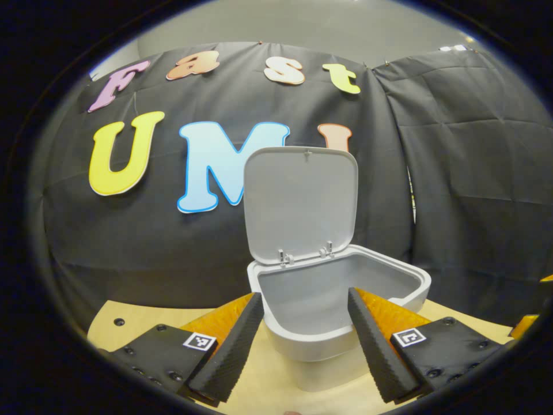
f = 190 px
[INFO] true distance the point at (234, 314) to the point at (456, 184): 1058 millimeters
[INFO] true distance the point at (232, 334) to the point at (353, 85): 1296 millimeters
[INFO] true distance the point at (416, 178) to the point at (256, 252): 931 millimeters
[INFO] sensor-to-point at (456, 184) distance: 579 millimeters
[INFO] distance camera to the point at (234, 314): 108 millimeters
